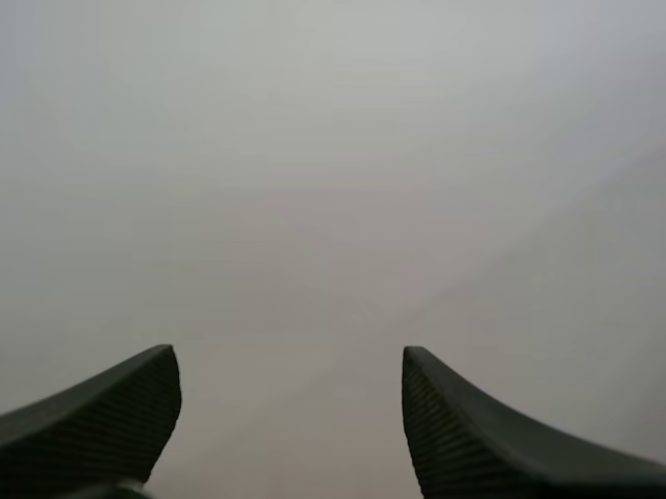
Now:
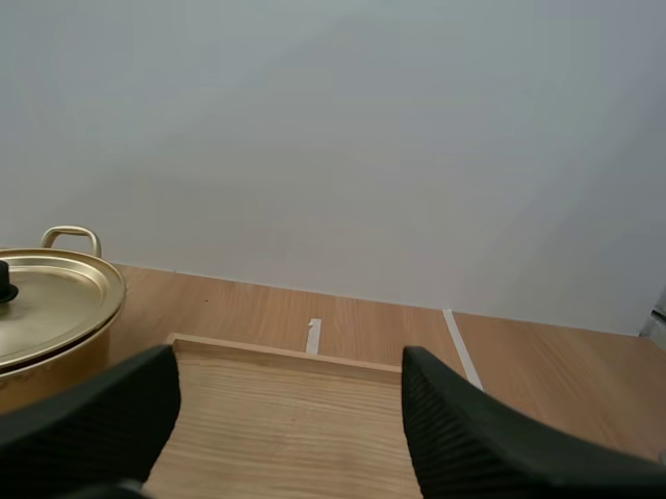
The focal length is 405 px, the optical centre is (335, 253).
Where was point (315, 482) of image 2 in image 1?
out of view
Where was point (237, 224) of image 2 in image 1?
out of view
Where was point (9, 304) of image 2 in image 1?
out of view
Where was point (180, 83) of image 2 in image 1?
hidden
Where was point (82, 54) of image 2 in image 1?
hidden
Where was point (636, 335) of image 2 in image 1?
out of view
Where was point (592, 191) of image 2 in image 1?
out of view
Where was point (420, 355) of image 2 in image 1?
on the gripper
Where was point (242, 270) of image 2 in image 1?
out of view
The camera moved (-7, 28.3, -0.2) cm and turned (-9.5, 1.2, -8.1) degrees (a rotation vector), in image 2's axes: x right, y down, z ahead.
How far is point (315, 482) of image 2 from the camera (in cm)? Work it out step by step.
In image 1: out of view, so can't triangulate
Depth by eye ~ 27.1 cm
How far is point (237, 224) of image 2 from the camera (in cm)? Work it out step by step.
In image 1: out of view, so can't triangulate
Depth by eye ~ 48.0 cm
